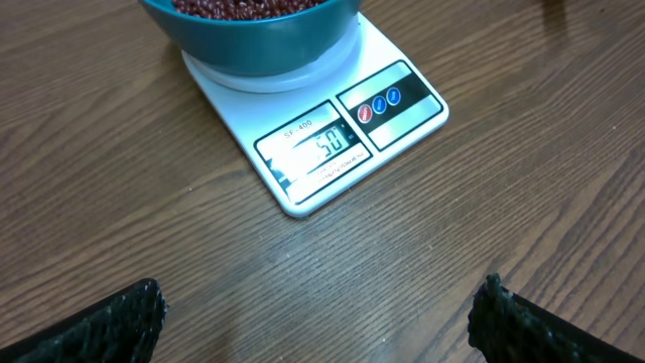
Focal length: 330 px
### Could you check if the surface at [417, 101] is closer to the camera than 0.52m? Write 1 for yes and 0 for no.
1

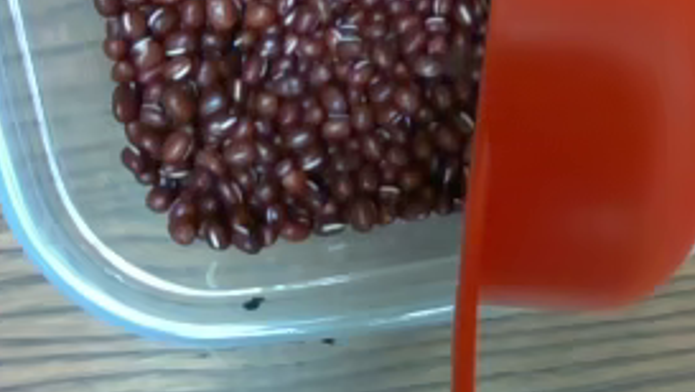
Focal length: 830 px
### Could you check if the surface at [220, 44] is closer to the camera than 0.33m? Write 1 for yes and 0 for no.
1

